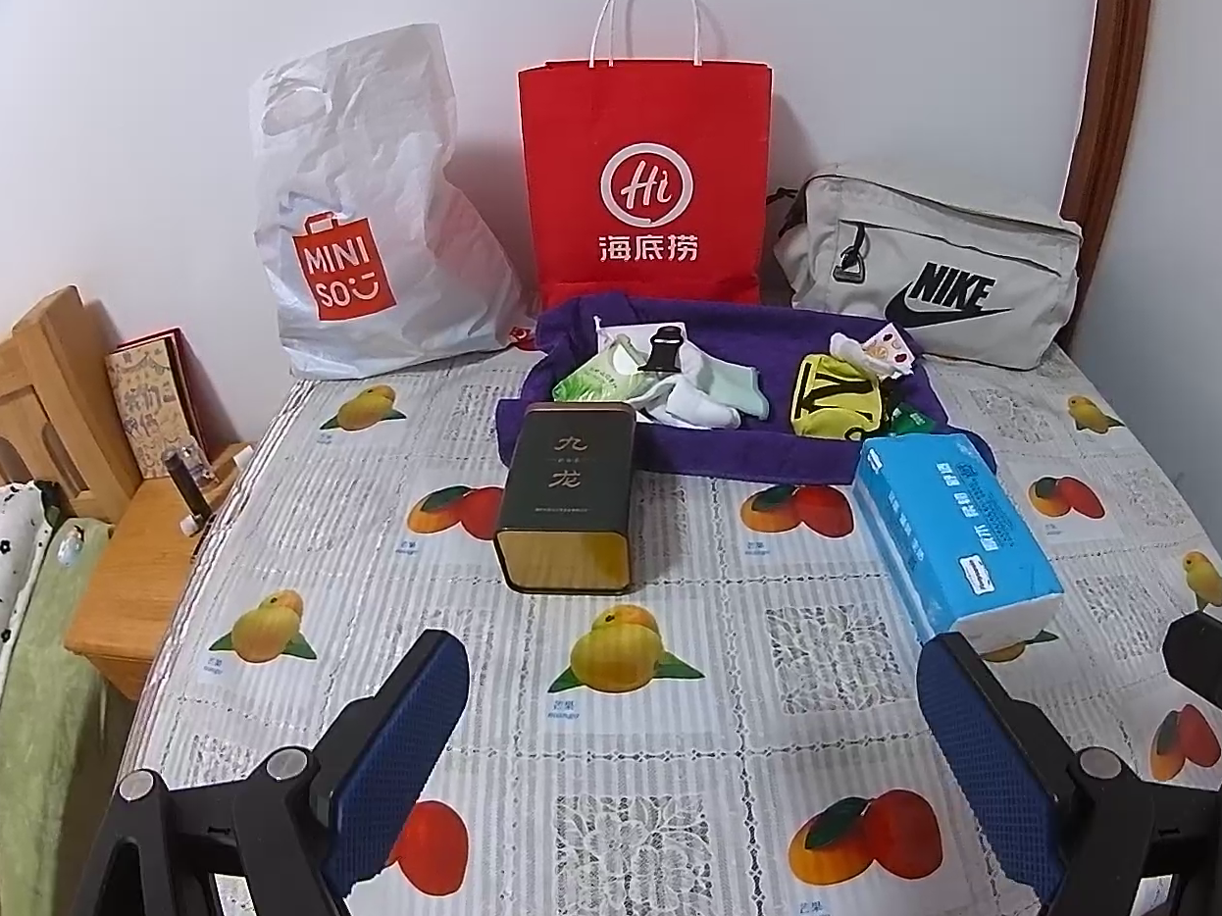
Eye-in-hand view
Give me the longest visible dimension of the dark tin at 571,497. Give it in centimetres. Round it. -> Roughly 13 cm
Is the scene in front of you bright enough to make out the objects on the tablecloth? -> Yes, the scene is brightly lit and the objects are easy to make out.
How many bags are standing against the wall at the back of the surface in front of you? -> There are three bags standing against the wall.
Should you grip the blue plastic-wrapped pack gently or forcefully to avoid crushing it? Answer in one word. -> Gently
